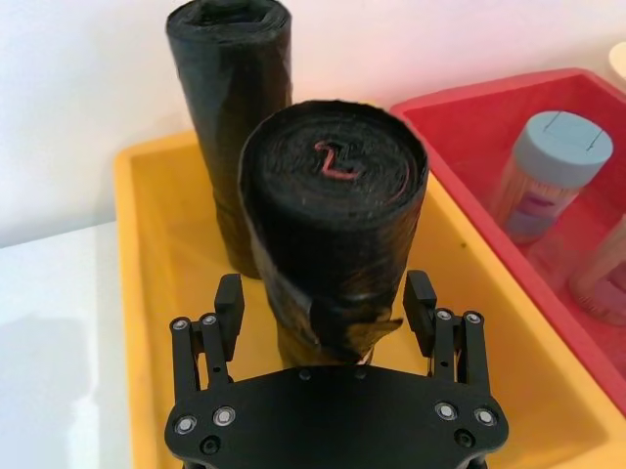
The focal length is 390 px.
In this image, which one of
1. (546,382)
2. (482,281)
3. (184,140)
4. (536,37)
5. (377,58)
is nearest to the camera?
(546,382)

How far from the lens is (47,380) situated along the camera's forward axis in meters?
0.221

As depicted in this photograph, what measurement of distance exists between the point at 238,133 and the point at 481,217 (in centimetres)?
13.6

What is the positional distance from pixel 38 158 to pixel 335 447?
0.261 m

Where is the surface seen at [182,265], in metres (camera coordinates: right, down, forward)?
(-0.089, 0.020, 0.264)

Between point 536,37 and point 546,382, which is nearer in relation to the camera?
point 546,382

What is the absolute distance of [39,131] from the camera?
234mm

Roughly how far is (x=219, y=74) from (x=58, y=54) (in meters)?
0.129

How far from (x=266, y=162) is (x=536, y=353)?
0.150 metres

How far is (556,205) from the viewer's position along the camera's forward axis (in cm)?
24.4

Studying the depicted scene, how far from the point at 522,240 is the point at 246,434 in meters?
0.253

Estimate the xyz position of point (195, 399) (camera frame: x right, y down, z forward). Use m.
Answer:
(-0.031, 0.044, 0.103)

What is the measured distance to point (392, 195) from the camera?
0.284 feet

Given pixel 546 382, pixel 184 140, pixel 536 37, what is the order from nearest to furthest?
1. pixel 546 382
2. pixel 184 140
3. pixel 536 37

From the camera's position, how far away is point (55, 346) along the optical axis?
0.233 m

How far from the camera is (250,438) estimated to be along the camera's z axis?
92 mm

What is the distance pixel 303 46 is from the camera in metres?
0.248

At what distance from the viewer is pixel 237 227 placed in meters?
0.217

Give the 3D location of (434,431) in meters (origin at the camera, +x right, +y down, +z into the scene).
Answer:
(0.030, 0.048, 0.093)

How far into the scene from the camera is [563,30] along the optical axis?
1.060ft

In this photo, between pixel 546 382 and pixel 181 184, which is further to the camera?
pixel 181 184

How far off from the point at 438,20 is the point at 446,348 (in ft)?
0.793

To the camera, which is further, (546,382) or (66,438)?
(66,438)
